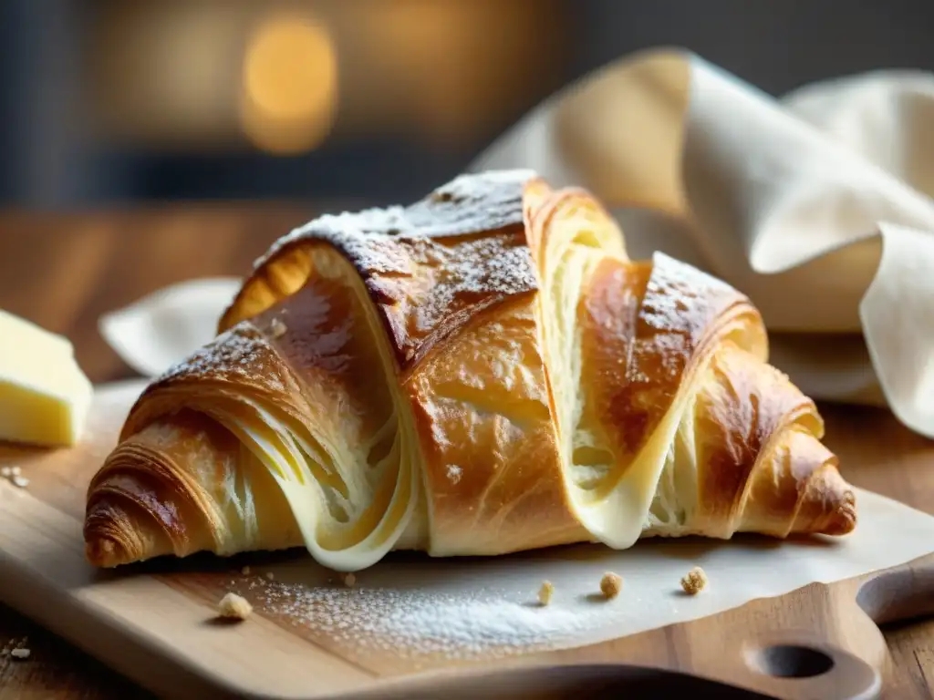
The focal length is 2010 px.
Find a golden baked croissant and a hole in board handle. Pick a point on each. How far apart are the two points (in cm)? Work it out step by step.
Golden baked croissant: at (465, 400), depth ~ 39.5 cm
Hole in board handle: at (791, 661), depth ~ 36.1 cm
Gap in the image plane ~ 7.4 cm
Depth gap = 39.5 - 36.1 = 3.4 cm
Total distance = sqrt(gap in the image plane**2 + depth gap**2) = sqrt(7.4**2 + 3.4**2) = 8.1 cm
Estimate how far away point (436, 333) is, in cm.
39.6
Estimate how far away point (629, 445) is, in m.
0.403
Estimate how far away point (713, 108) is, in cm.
55.2
